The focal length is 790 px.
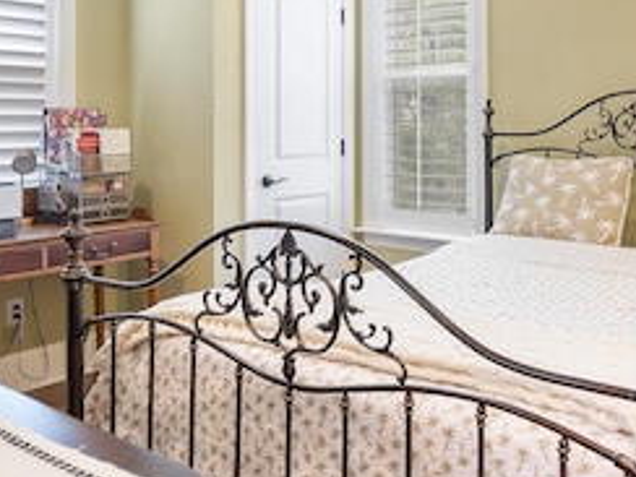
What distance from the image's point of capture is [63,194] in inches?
151

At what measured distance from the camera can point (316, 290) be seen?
2319 millimetres

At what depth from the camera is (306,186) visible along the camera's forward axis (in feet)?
14.2

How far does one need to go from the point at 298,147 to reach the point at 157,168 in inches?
27.9

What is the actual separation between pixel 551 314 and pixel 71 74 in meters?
2.81

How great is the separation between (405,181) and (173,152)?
1.24 meters

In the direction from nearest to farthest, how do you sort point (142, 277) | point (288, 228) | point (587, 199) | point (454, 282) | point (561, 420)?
point (561, 420)
point (288, 228)
point (454, 282)
point (587, 199)
point (142, 277)

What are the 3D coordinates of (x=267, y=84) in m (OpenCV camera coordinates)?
(-0.24, -0.79, 4.05)

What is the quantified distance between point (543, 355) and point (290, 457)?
640 millimetres

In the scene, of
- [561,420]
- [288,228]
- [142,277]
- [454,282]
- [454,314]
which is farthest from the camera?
[142,277]

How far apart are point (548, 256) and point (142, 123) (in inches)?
89.6

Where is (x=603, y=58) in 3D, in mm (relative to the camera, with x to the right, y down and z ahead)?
(1336, -838, 3476)

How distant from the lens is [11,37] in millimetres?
3841

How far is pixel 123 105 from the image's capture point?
428 cm

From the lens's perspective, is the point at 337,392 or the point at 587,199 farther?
the point at 587,199

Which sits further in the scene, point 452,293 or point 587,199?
point 587,199

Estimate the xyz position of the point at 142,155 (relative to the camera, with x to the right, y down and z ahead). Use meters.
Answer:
(-0.87, -0.44, 4.23)

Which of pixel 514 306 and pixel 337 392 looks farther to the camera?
pixel 514 306

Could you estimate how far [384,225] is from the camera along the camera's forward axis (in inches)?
177

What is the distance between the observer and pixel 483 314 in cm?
220

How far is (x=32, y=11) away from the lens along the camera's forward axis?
389cm

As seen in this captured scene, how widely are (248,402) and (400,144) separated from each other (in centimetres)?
259

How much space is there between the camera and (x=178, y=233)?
4.08 metres
